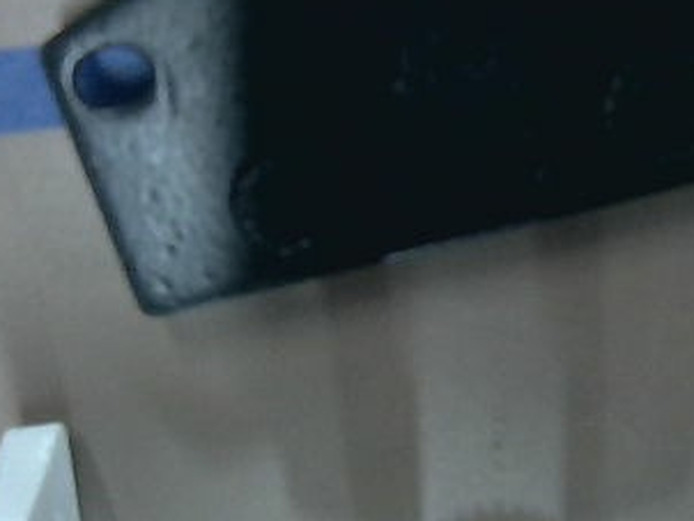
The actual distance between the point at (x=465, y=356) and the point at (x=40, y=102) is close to 6.3 centimeters.
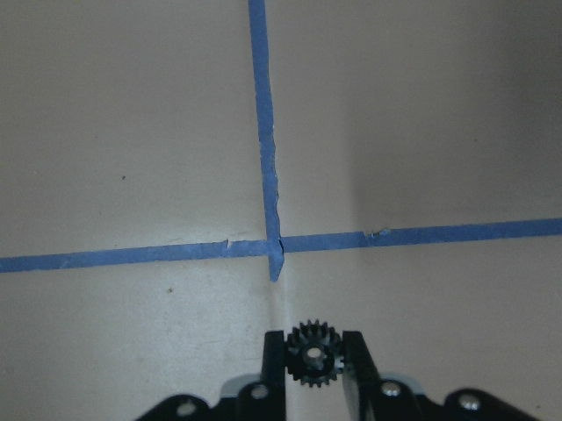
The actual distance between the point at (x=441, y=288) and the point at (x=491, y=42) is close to 14.6 centimeters.
